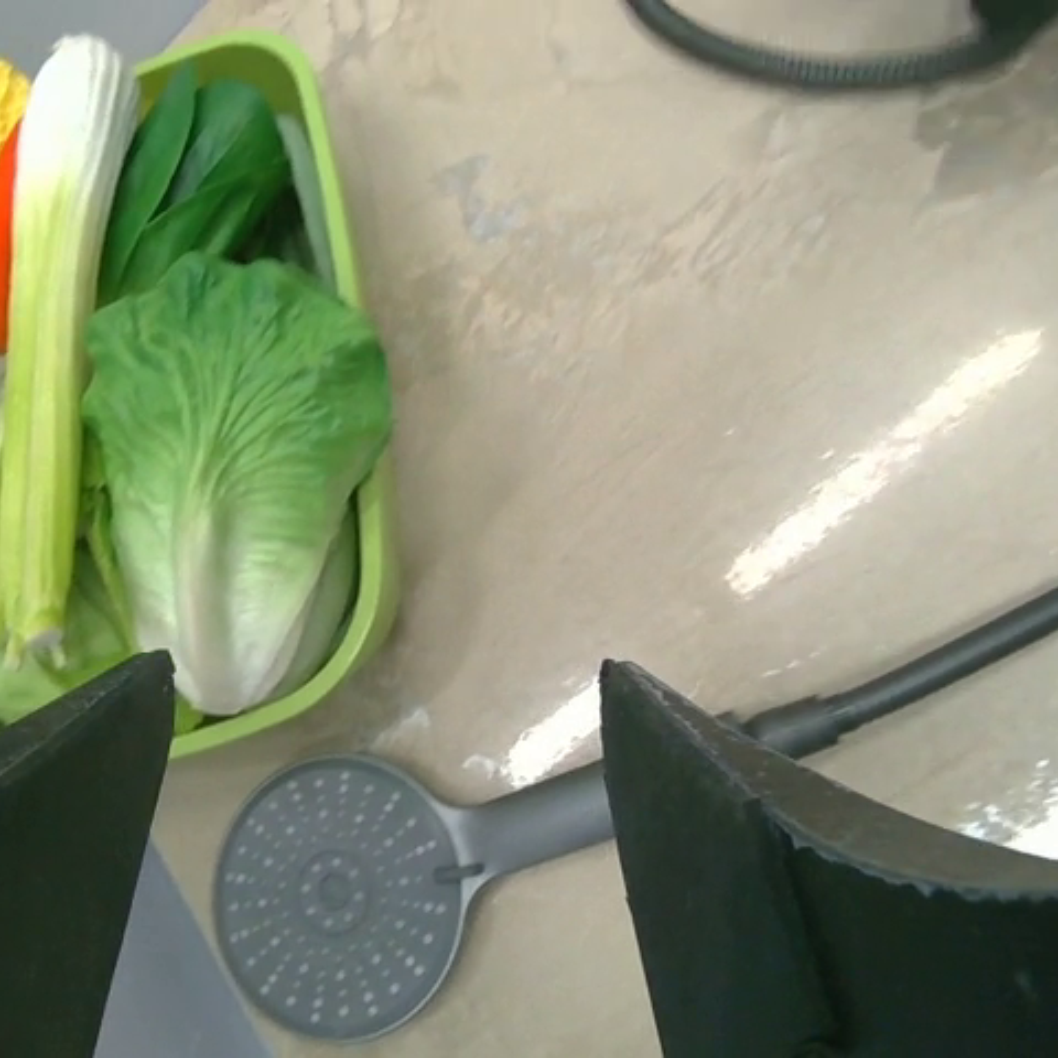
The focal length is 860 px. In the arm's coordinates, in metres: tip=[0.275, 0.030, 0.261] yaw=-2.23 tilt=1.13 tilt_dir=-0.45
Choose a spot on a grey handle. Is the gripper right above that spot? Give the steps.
Grey handle: at (558, 816)
Where the gripper would land: (631, 721)
Gap right in the picture: about -0.030 m
Gap up in the picture: about -0.040 m
Picture right, in the arm's axes = (cos(yaw), sin(yaw)) = (cos(-2.23), sin(-2.23)) = (-0.612, -0.790)
Picture up, in the arm's axes = (-sin(yaw), cos(yaw)) = (0.790, -0.612)
Move = gap right * picture right + gap up * picture up = -0.030 * (-0.612, -0.790) + (-0.040) * (0.790, -0.612) = (-0.013, 0.048) m
Goal = tip + move = (0.275, 0.030) + (-0.013, 0.048) = (0.262, 0.078) m
Length of the move = sqrt((-0.013)^2 + 0.048^2) = 0.050 m
Lined up (within 0.02 m)? 0.050 >= 0.02, so no
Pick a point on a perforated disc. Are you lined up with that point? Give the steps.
Perforated disc: at (338, 920)
Where the gripper would land: (631, 721)
Gap right in the picture: about -0.124 m
Gap up in the picture: about -0.085 m
Picture right, in the arm's axes = (cos(yaw), sin(yaw)) = (cos(-2.23), sin(-2.23)) = (-0.612, -0.790)
Picture up, in the arm's axes = (-sin(yaw), cos(yaw)) = (0.790, -0.612)
Move = gap right * picture right + gap up * picture up = -0.124 * (-0.612, -0.790) + (-0.085) * (0.790, -0.612) = (0.009, 0.150) m
Goal = tip + move = (0.275, 0.030) + (0.009, 0.150) = (0.284, 0.180) m
Length of the move = sqrt(0.009^2 + 0.150^2) = 0.150 m
Lined up (within 0.02 m)? 0.150 >= 0.02, so no
